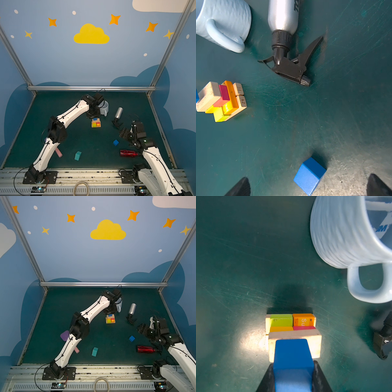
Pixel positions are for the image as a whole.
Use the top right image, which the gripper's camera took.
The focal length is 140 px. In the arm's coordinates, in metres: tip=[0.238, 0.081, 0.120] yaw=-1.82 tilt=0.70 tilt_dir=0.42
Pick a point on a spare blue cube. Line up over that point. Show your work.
Spare blue cube: at (309, 178)
Going straight down, the gripper lands at: (339, 148)
Error right in the picture ≈ -0.033 m
Error up in the picture ≈ -0.034 m
Picture right, in the arm's axes = (cos(yaw), sin(yaw)) = (cos(-1.82), sin(-1.82)) = (-0.247, -0.969)
Picture up, in the arm's axes = (-sin(yaw), cos(yaw)) = (0.969, -0.247)
Move = error right · picture right + error up · picture up = -0.033 · (-0.247, -0.969) + (-0.034) · (0.969, -0.247) = (-0.025, 0.040) m
Goal = tip + move = (0.238, 0.081) + (-0.025, 0.040) = (0.213, 0.121) m
Distance to move = √((-0.025)² + 0.040²) = 0.047 m
Already lined up (within 0.02 m)? 0.047 ≥ 0.02, so no
